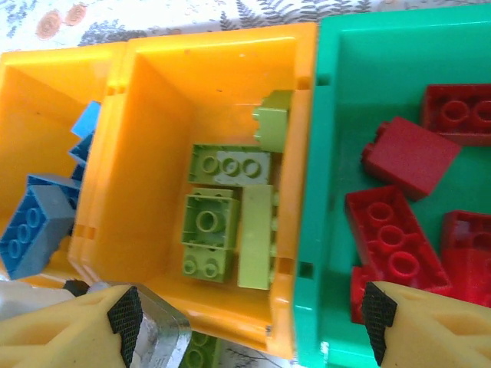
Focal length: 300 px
Panning a tight window horizontally from the lime green brick @ column 271, row 114 toward the blue brick @ column 43, row 218: is that a pan to the left or right? Answer: Left.
Which way, right or left in the camera's view, would the lime green brick @ column 271, row 114 move if kicked on the side turned away from the blue brick @ column 43, row 218? Answer: Left.
